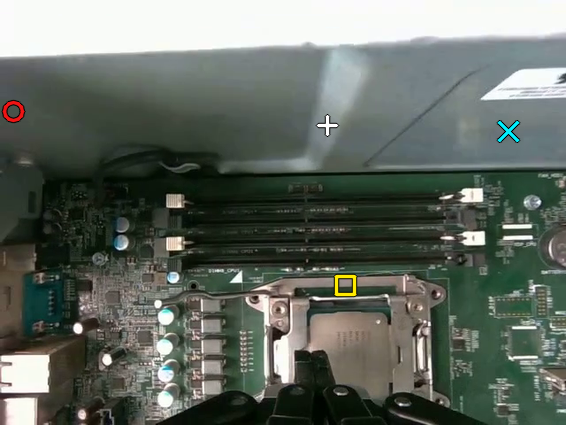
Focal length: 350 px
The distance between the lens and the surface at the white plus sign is eleven centimetres.
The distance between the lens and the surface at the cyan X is eleven centimetres.
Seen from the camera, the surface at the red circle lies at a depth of ten centimetres.
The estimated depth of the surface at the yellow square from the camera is eighteen centimetres.
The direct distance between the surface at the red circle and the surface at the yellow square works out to fifteen centimetres.
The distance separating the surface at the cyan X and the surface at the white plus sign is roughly six centimetres.
